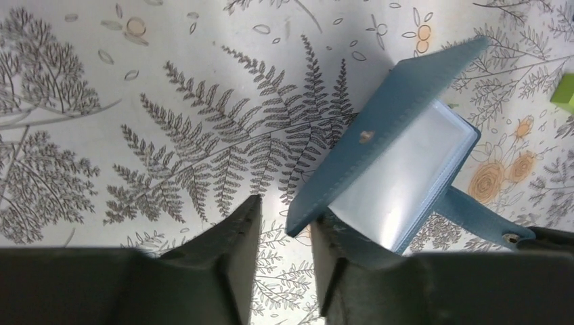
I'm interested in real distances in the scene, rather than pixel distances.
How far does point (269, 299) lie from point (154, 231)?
95 millimetres

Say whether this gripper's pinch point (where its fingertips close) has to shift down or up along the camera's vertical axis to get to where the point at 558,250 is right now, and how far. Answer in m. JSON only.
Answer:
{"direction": "down", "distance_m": 0.025}

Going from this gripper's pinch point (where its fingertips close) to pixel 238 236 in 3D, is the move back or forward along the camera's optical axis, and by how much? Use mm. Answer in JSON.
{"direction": "back", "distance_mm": 60}

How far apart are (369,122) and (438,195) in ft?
0.247

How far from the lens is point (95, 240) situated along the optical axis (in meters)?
0.154

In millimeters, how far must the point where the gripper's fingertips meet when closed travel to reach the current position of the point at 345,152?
42

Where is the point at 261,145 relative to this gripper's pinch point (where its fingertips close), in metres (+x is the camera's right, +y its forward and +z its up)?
(-0.013, 0.019, 0.030)

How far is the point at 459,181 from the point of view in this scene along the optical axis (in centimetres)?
23.4

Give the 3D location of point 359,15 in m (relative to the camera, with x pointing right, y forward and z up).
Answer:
(0.040, 0.163, 0.085)

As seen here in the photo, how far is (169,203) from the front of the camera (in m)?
0.161

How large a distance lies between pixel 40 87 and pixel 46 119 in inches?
0.55

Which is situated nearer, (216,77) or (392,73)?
(216,77)

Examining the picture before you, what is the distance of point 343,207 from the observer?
0.566ft

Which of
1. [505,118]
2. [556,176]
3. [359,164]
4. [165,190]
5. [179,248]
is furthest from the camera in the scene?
[556,176]

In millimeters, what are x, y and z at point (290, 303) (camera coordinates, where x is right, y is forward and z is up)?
(1, 215, -102)

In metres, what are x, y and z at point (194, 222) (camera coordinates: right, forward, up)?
(-0.055, 0.169, -0.033)

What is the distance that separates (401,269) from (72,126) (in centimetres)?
15.4

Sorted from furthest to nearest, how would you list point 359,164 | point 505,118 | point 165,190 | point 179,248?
point 505,118, point 165,190, point 359,164, point 179,248

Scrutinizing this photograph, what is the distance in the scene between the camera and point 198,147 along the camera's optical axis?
157mm

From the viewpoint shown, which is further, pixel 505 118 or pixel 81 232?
pixel 505 118

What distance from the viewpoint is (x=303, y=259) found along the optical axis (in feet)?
0.675

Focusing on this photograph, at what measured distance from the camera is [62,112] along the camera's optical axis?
131 mm

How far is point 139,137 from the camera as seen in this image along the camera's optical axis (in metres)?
0.145

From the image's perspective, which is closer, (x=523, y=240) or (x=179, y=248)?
(x=179, y=248)

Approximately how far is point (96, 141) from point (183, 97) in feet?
0.152

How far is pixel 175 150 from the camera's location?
153 mm

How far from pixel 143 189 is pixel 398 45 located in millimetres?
170
